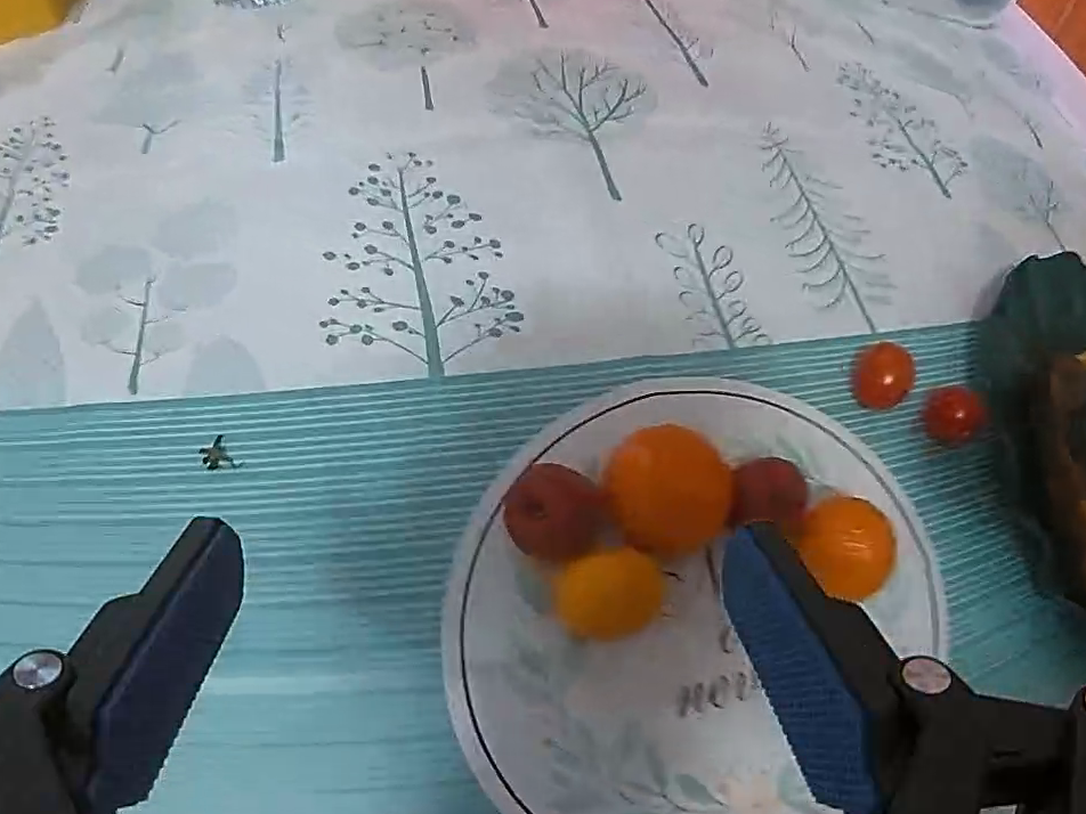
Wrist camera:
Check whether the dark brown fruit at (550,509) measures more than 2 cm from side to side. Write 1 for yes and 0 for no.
1
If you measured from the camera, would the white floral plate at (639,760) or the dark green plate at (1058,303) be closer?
white floral plate
